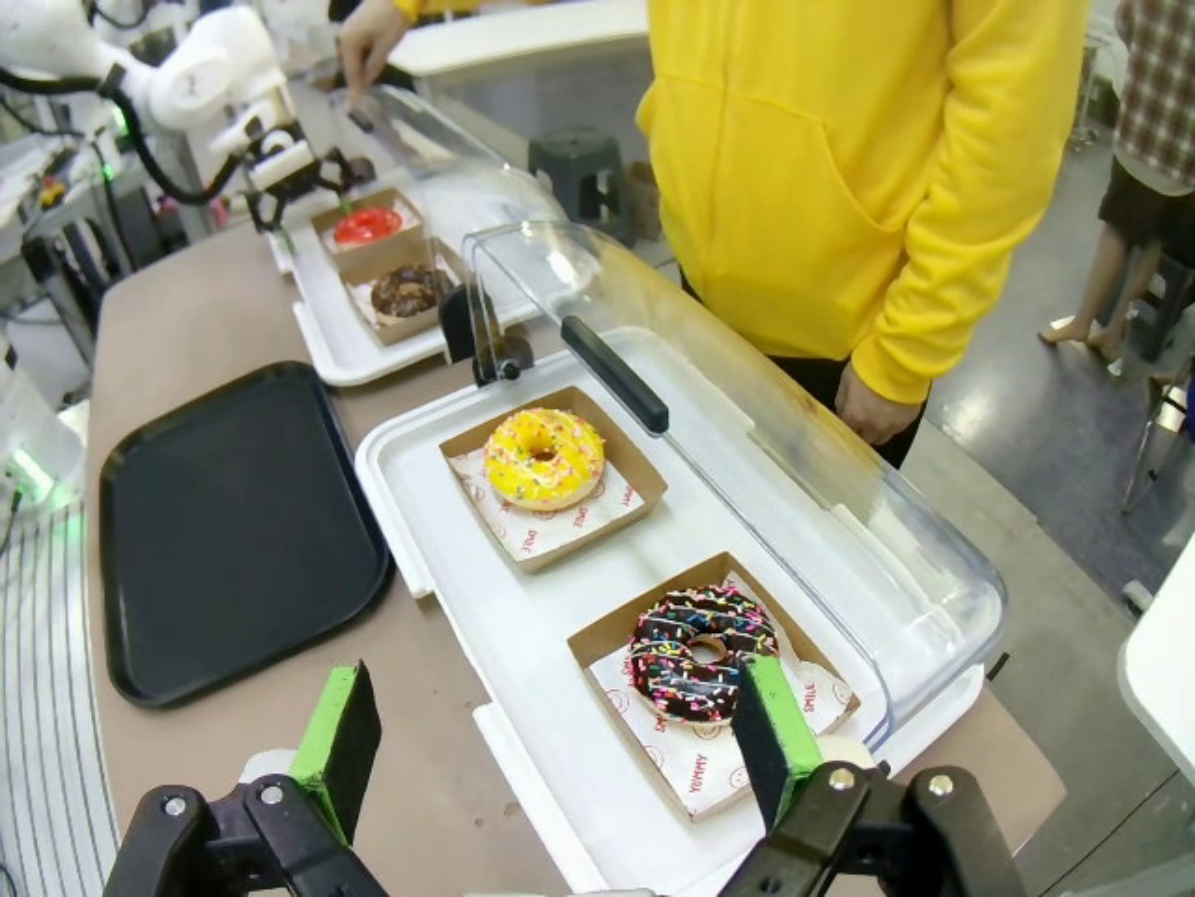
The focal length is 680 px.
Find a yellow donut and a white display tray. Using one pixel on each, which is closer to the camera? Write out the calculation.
Yellow donut: pixel (546, 458), depth ~ 53.1 cm
White display tray: pixel (512, 617), depth ~ 46.2 cm
Compare the depths: 46.2 < 53.1
Answer: white display tray
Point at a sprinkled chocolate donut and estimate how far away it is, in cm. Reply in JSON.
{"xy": [716, 617], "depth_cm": 41.0}
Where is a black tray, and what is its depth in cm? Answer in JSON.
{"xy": [243, 550], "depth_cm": 51.4}
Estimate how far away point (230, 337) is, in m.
0.725
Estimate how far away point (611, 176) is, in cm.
242.4
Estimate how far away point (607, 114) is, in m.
2.220
